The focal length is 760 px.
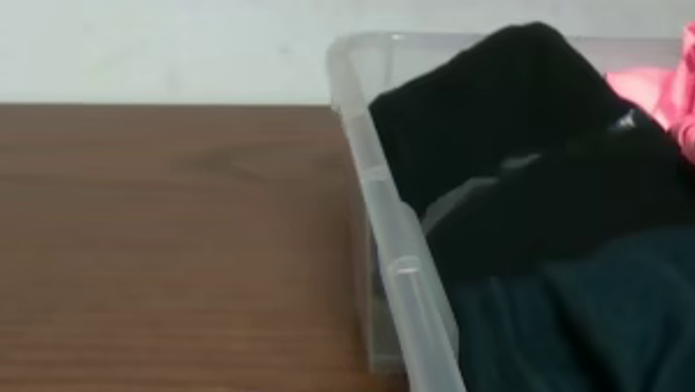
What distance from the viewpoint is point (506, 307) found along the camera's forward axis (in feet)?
0.714

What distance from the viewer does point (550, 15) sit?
61.7 cm

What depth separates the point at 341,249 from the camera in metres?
0.447

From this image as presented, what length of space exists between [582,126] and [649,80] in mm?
72

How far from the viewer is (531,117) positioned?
0.324 meters

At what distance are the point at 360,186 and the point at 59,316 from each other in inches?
8.20

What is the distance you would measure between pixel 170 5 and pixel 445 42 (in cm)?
29.6

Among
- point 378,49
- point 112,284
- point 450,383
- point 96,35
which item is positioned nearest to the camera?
point 450,383

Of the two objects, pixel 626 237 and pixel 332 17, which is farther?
pixel 332 17

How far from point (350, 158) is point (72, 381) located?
17.9 centimetres

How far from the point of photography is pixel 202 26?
1.955 ft

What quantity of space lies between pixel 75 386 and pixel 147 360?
33 mm

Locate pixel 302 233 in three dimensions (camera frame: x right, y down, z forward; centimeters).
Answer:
(-2.7, 2.3, 46.1)

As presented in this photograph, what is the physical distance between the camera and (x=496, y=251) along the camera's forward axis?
24.6 centimetres

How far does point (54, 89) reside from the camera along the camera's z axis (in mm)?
610

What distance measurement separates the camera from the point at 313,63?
0.619 m

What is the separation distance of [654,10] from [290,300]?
1.380 ft

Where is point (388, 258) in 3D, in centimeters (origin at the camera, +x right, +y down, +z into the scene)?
(1.1, 1.7, 20.4)

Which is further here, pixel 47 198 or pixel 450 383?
pixel 47 198

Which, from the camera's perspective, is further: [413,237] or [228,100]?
[228,100]

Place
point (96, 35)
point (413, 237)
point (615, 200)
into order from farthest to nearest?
point (96, 35) > point (615, 200) > point (413, 237)

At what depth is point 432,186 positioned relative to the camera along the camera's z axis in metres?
0.318

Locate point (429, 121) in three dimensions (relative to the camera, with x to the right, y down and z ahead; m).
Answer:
(0.037, -0.033, 0.335)
